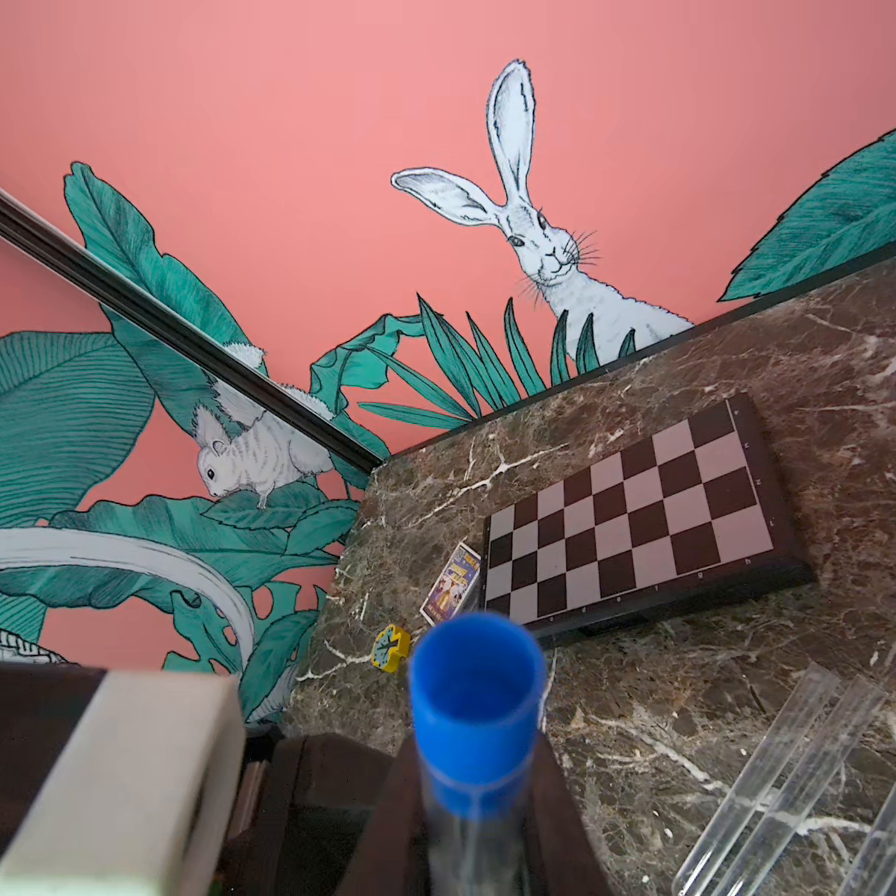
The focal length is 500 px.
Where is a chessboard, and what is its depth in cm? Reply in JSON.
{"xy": [661, 533], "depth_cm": 38.8}
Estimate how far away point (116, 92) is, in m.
0.511
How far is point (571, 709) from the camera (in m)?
0.403
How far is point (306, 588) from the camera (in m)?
0.841
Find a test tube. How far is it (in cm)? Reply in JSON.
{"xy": [815, 688], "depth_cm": 29.0}
